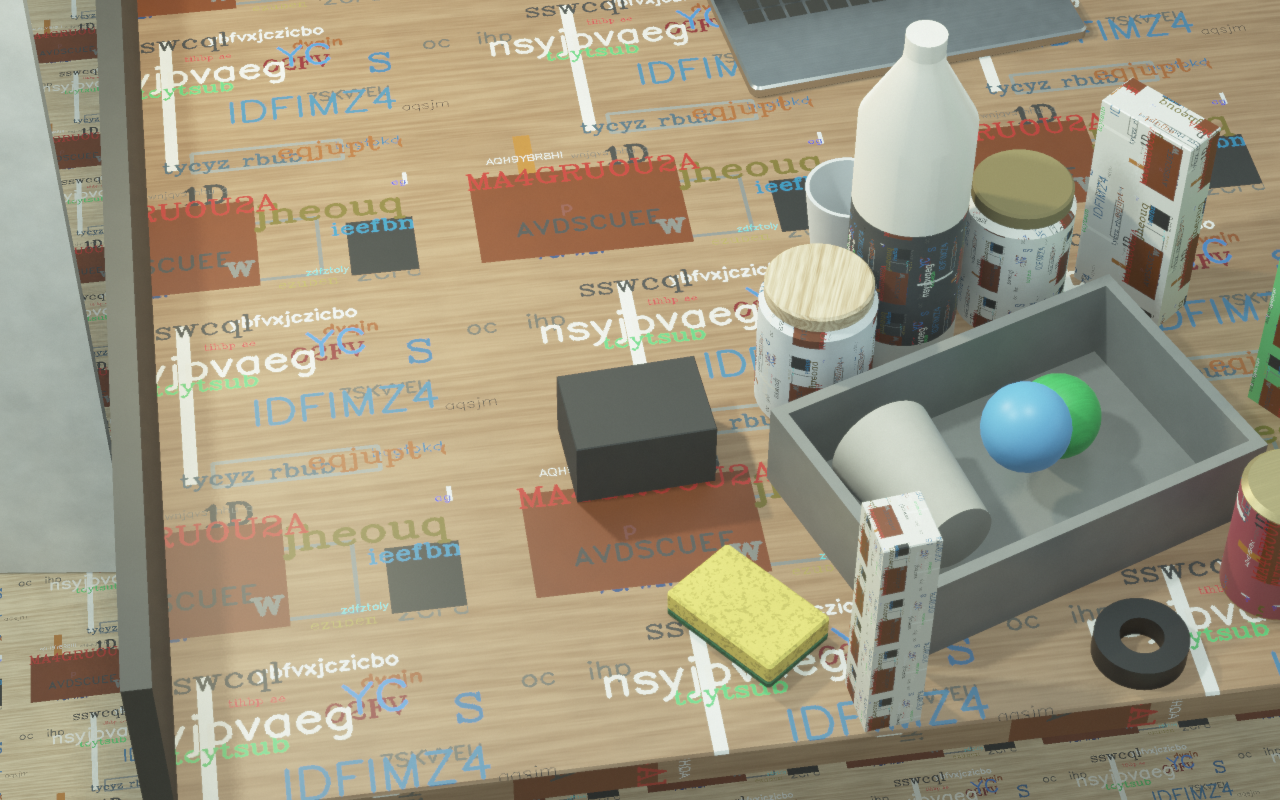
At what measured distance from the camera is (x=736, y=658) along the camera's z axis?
6.665ft

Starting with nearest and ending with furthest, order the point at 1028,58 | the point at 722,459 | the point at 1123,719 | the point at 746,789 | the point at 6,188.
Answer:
the point at 1123,719 → the point at 722,459 → the point at 1028,58 → the point at 6,188 → the point at 746,789

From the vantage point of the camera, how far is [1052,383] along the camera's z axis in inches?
84.13

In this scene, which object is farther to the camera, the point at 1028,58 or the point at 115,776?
the point at 115,776

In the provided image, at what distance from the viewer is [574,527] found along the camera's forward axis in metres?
2.125

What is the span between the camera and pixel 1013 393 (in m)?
2.080

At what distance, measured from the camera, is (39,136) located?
2.617 meters

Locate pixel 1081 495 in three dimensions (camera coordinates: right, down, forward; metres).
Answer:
(0.329, 0.071, 2.145)

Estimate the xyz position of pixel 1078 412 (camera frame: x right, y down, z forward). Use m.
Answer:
(0.324, 0.009, 2.126)

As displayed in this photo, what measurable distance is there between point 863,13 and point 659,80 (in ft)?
0.638

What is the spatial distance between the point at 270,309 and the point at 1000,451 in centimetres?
59.7

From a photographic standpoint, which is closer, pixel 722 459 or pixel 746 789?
pixel 722 459

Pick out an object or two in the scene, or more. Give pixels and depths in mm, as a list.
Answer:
- cup (909,464): 2064 mm
- box (892,610): 1904 mm

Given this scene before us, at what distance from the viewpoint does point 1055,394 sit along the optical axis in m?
2.088

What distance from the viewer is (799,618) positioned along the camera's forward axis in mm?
2036

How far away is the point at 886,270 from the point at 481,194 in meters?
0.394

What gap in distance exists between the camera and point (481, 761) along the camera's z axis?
1.980 metres

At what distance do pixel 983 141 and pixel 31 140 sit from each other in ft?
2.843
